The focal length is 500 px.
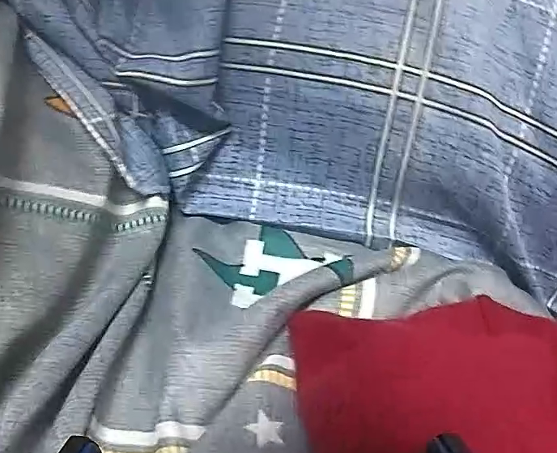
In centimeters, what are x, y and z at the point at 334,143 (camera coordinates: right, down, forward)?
(3.1, -4.7, 27.8)

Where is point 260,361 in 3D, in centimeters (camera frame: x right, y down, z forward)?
(-0.7, 5.5, 19.8)

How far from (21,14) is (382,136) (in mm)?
205

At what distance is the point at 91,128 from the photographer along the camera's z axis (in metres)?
0.246

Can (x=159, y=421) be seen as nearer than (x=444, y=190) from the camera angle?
Yes

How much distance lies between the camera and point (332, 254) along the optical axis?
0.284 m

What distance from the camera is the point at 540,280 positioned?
0.280 metres

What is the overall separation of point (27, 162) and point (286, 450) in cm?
16.9

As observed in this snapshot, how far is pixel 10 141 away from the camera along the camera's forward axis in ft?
0.664

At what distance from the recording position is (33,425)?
0.507 ft

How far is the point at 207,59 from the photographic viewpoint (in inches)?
10.08

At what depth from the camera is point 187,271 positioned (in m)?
0.257

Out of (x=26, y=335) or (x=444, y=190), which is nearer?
(x=26, y=335)

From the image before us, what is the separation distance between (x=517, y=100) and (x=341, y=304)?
0.147 meters

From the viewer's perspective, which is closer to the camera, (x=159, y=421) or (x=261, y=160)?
(x=159, y=421)

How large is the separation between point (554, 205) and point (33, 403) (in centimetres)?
27.9

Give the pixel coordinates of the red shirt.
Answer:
[542,427]

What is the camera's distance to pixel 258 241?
0.947 ft
